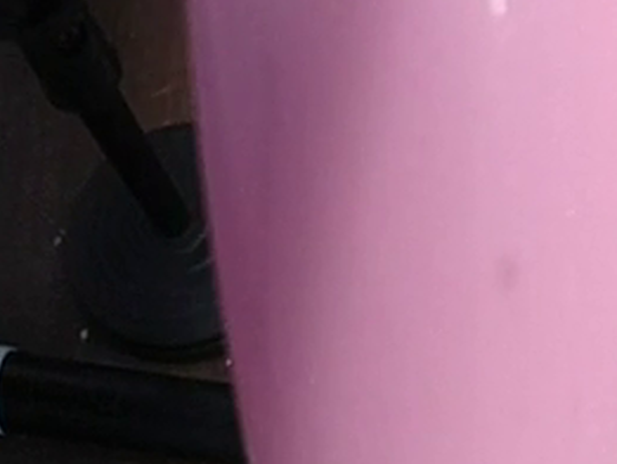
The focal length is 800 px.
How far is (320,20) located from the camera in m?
0.040

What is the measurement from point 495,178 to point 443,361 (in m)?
0.011

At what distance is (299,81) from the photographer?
4.2 cm

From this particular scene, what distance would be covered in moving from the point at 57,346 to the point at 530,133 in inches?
13.29

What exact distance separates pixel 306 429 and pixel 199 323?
0.284 m

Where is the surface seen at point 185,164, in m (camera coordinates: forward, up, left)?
(0.361, 0.031, 0.056)

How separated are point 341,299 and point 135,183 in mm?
267

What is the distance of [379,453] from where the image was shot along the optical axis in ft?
0.156

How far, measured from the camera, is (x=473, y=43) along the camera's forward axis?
0.127 feet

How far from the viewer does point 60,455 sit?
328 millimetres

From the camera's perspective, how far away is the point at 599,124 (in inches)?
1.62

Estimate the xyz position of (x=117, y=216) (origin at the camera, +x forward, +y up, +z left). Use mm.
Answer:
(353, 7, 86)

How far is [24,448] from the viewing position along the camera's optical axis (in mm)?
331

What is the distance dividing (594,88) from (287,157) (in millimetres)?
17

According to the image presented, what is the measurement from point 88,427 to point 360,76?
289 mm

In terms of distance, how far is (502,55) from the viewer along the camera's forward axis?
0.128ft

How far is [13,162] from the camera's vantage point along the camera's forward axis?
0.392 m

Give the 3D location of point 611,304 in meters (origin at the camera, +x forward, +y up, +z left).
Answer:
(0.045, -0.004, -0.018)
